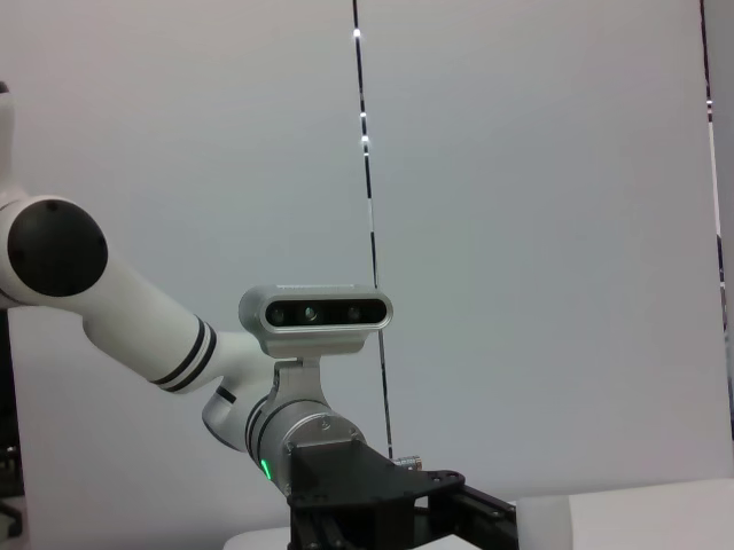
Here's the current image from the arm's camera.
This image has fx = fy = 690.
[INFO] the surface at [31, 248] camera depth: 33.5 centimeters
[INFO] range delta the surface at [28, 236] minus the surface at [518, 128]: -47.5 centimeters
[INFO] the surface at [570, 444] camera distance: 82.3 centimeters
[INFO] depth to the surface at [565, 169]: 81.3 centimeters
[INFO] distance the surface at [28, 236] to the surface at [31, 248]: 0.6 centimeters
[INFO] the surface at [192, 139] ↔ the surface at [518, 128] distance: 37.6 centimeters
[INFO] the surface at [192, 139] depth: 79.4 centimeters
